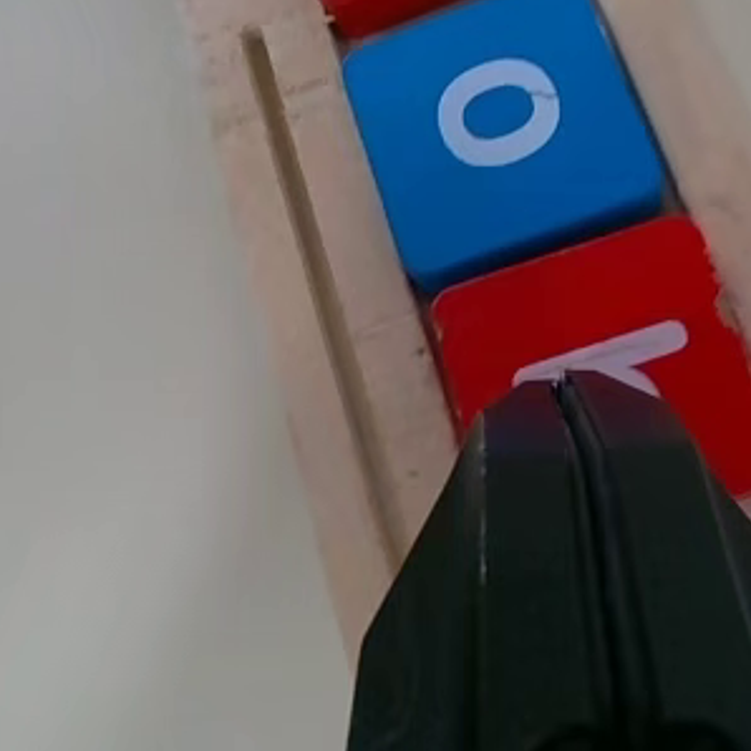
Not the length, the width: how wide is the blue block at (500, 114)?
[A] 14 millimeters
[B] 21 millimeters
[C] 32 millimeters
[C]
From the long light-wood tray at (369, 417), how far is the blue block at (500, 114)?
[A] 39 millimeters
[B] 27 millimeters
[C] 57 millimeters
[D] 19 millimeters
[A]
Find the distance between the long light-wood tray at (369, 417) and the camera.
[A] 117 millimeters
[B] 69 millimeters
[A]
